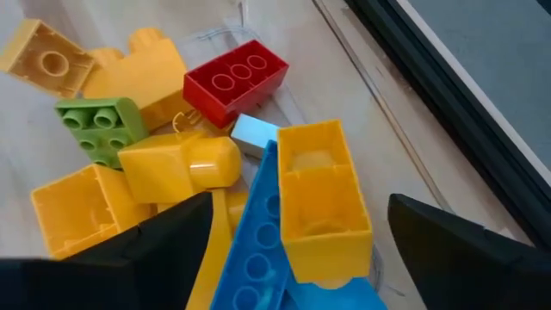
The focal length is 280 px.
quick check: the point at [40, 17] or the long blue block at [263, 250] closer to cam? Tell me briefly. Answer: I'd say the long blue block at [263, 250].
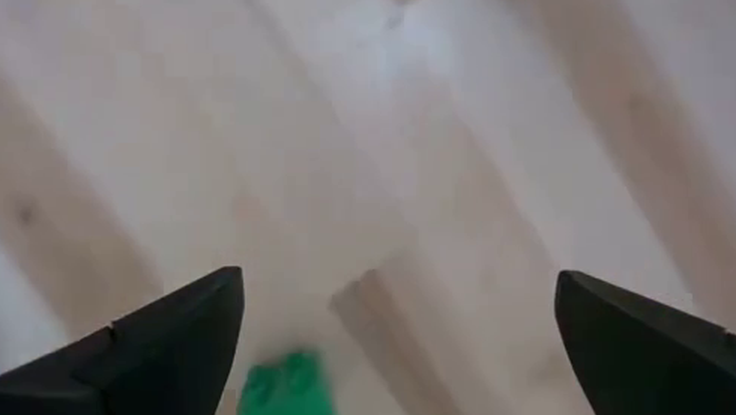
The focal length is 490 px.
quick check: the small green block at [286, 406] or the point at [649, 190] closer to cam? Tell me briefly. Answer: I'd say the small green block at [286, 406].
